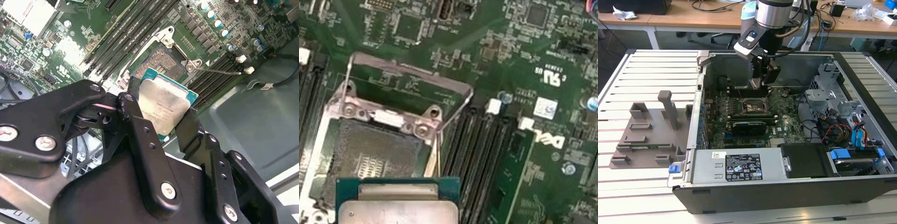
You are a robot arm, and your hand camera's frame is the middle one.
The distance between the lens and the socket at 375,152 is 259 mm.
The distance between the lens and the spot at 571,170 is 285 mm.
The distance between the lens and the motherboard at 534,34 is 270 mm.
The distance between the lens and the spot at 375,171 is 261 mm.
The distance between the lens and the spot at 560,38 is 273 mm.
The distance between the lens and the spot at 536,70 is 273 mm.
